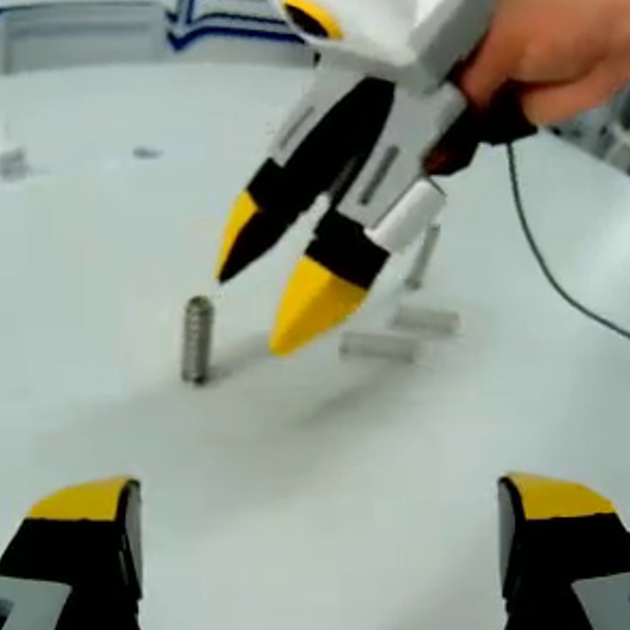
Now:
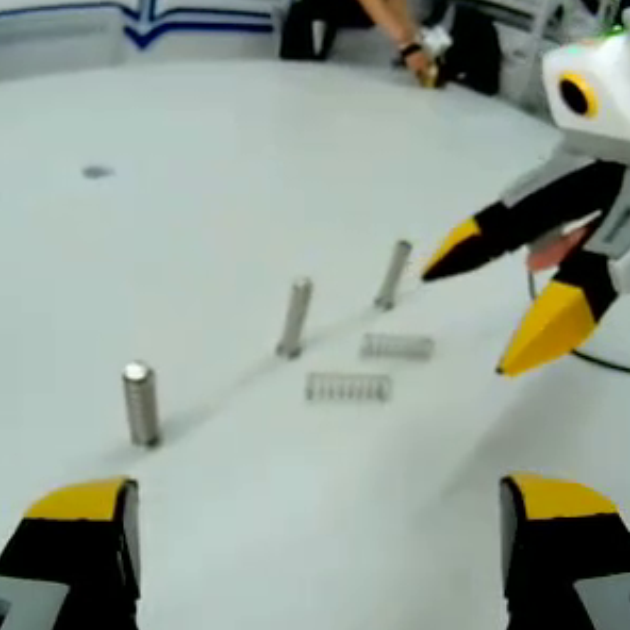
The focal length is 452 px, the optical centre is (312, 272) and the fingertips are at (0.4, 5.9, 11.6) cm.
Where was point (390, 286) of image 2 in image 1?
[419, 267]
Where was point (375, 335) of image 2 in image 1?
[405, 308]
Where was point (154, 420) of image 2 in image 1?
[206, 356]
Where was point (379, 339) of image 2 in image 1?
[409, 312]
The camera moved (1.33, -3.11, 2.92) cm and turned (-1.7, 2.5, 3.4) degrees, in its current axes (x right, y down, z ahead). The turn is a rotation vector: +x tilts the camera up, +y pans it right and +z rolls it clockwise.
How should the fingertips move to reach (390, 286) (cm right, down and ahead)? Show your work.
Same point in image 1: (419, 267)
Lens distortion: small
Corrected for the turn = (419, 267) rotated by (1.7, -2.5, -3.4) degrees = (398, 248)
Disparity in y = 248 - 286 = -38 px
Pixels from centre = 248 - 272 = -24 px
Depth = (focal length · move down - pixels from centre · move ahead) / disparity = (452 · (-3.11) - (-24) · 2.92) / (-38) = (-1405.72 - (-70.08)) / (-38) = -1335.64 / (-38) = 35.1 cm
Right of the camera = (x - centre x) · depth / focal length = (390 - 312) · 35.1 / 452 = 6.1 cm
Down from the camera = (y - centre y) · depth / focal length = (286 - 272) · 35.1 / 452 = 1.1 cm
Offset = (right, down, depth) - fingertips = (6.1, 1.1, 35.1) - (0.4, 5.9, 11.6) = (5.7, -4.8, 23.5) cm
Is that point where the fingertips would close? no
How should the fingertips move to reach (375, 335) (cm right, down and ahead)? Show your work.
Same point in image 1: (405, 308)
Lens distortion: small
Corrected for the turn = (405, 308) rotated by (1.7, -2.5, -3.4) degrees = (386, 289)
Disparity in y = 289 - 335 = -46 px
Pixels from centre = 289 - 272 = 17 px
Depth = (focal length · move down - pixels from centre · move ahead) / disparity = (452 · (-3.11) - 17 · 2.92) / (-46) = (-1405.72 - 49.64) / (-46) = -1455.36 / (-46) = 31.6 cm
Right of the camera = (x - centre x) · depth / focal length = (375 - 312) · 31.6 / 452 = 4.4 cm
Down from the camera = (y - centre y) · depth / focal length = (335 - 272) · 31.6 / 452 = 4.4 cm
Offset = (right, down, depth) - fingertips = (4.4, 4.4, 31.6) - (0.4, 5.9, 11.6) = (4.0, -1.5, 20.0) cm
Is that point where the fingertips would close? no
